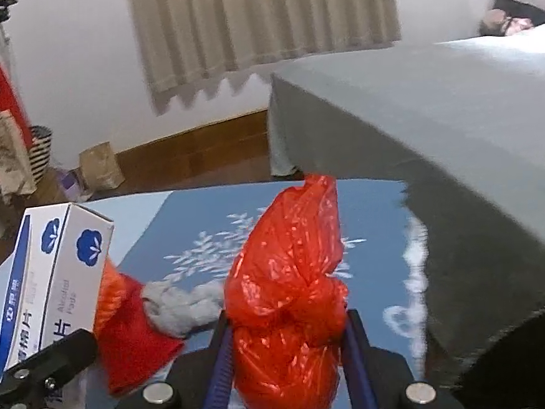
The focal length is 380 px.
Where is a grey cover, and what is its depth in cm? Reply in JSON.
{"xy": [506, 131], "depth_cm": 65.1}
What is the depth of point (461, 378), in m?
0.209
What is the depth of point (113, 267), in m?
0.301
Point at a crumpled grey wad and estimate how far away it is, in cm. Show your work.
Position in the image: (181, 307)
Opposite edges: (182, 288), (183, 338)
Apparent size = sqrt((183 - 182)^2 + (338 - 288)^2) = 50 px
True size: about 4.1 cm
Depth = focal length * true size / apparent size = 380 * 4.1 / 50 = 31.2 cm
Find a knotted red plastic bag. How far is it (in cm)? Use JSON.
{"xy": [288, 319], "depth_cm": 11.1}
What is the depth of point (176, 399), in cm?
7.3
